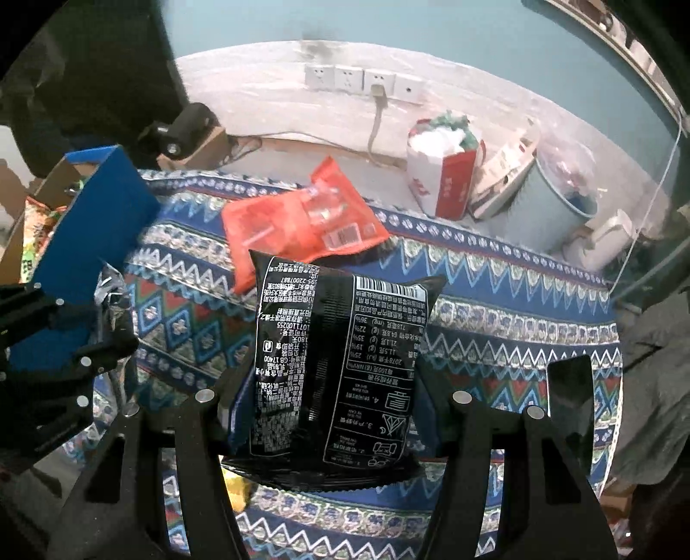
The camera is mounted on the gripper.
[request] Is it the red-and-white bag or the surface at (125,360) that's closer to the camera? Don't guess: give n/a if it isn't shown.
[reply] the surface at (125,360)
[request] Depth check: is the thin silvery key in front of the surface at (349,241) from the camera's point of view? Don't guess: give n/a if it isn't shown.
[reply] n/a
[request] Find a grey bin and give the pixel. Don't guess: give n/a if it isn't shown.
[reply] (552,198)
[request] how far away is the surface at (118,238) from the surface at (172,254)
Give it in cm.
[reply] 9.1 centimeters
